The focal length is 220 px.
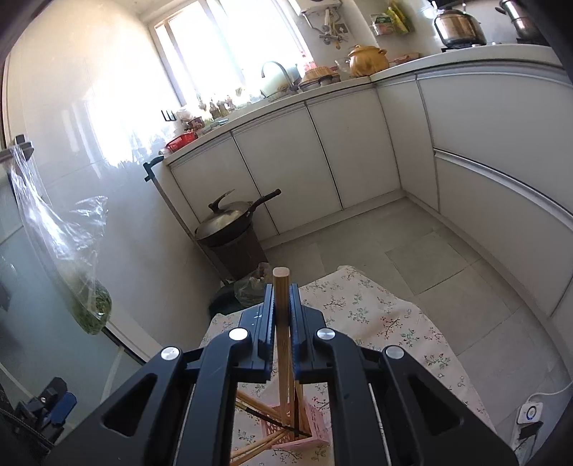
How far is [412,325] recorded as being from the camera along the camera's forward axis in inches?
14.75

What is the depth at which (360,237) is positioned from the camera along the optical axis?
3.729ft

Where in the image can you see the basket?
[315,430]

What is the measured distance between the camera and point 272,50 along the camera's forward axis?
1.241 metres

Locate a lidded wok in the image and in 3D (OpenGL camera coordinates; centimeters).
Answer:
(225, 218), at (-25.8, 8.1, -96.1)

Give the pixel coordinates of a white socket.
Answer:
(530, 415)

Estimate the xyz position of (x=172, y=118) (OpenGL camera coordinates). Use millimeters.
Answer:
(-782, 839, -1264)

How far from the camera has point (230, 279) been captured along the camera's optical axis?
3.889 feet

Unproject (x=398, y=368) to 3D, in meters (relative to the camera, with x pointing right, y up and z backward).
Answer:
(0.037, -0.042, -0.054)

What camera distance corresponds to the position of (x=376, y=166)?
3.737 feet

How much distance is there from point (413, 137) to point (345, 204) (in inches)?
22.26

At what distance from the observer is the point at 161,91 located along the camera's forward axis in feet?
3.876

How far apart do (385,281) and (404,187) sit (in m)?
0.661

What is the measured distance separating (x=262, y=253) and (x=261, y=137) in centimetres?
60.8

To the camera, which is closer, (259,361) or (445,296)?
(259,361)

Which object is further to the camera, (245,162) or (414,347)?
(245,162)

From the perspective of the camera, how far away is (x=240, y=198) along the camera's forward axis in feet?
3.905

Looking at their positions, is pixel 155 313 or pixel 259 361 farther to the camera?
pixel 155 313

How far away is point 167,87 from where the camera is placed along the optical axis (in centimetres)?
129.0

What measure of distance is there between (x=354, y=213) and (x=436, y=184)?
55.9cm
